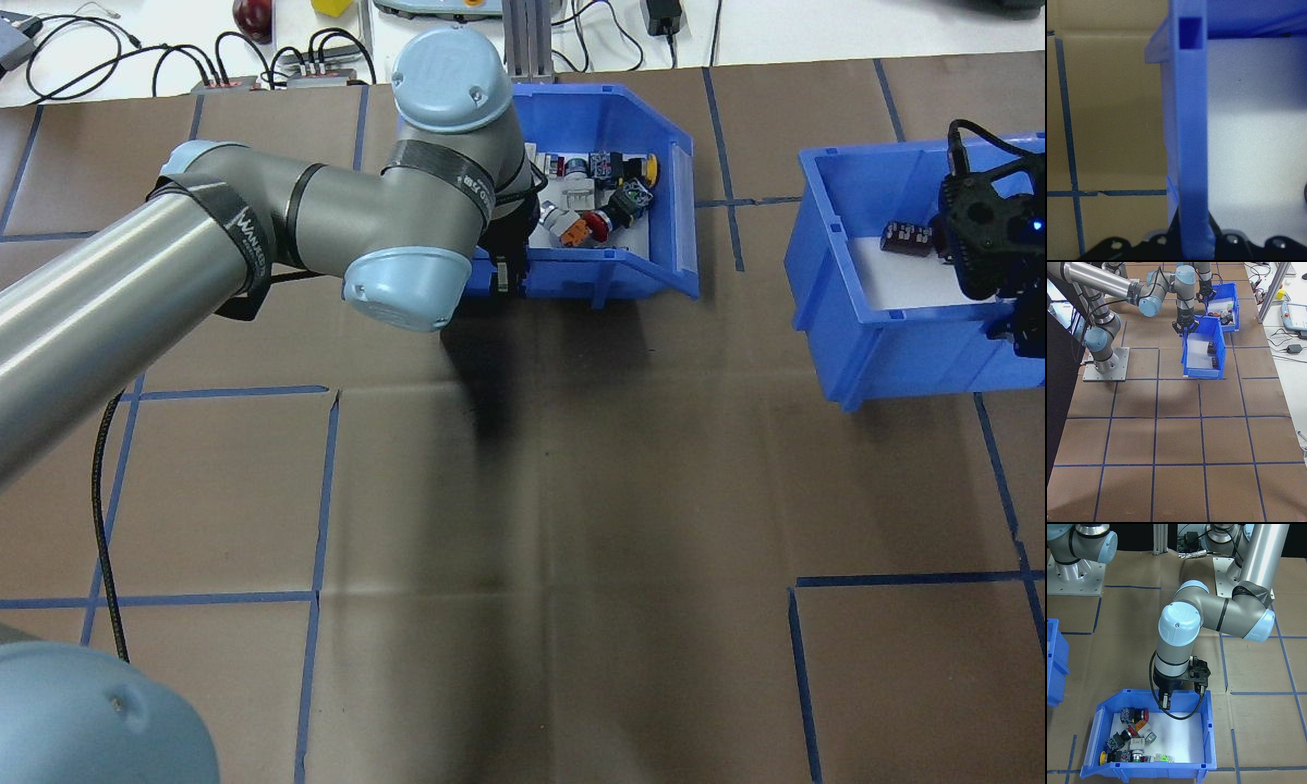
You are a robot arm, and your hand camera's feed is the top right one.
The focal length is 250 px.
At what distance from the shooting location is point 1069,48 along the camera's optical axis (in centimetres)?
33.9

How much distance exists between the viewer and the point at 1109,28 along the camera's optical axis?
335mm

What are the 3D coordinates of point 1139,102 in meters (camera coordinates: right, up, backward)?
(-0.053, 0.040, -0.361)

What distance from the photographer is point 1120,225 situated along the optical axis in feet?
1.341

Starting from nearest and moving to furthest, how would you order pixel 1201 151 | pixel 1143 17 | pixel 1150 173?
pixel 1201 151
pixel 1143 17
pixel 1150 173

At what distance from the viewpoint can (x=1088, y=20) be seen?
1.088ft

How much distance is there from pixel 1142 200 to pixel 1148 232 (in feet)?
0.193

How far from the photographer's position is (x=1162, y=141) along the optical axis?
376 millimetres

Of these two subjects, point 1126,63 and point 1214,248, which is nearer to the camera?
point 1214,248

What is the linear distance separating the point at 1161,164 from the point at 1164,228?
0.113 meters

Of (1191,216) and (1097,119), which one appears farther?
(1097,119)

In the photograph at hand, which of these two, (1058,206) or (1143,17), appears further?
(1058,206)

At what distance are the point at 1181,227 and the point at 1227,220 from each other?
0.213 m

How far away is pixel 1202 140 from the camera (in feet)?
0.320

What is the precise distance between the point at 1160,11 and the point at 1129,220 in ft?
1.049

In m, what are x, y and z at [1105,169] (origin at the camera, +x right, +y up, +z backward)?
(-0.110, -0.061, -0.384)

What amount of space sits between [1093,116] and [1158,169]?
0.126 m

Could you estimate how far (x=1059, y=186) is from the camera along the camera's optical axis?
1.275ft

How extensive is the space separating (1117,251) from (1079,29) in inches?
12.44

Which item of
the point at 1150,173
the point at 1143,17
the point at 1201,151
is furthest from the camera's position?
the point at 1150,173

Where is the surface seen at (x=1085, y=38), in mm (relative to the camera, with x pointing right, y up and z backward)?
(-124, 124, -337)

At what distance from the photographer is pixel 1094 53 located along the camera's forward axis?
0.342 metres

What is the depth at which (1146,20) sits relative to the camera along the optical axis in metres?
0.335
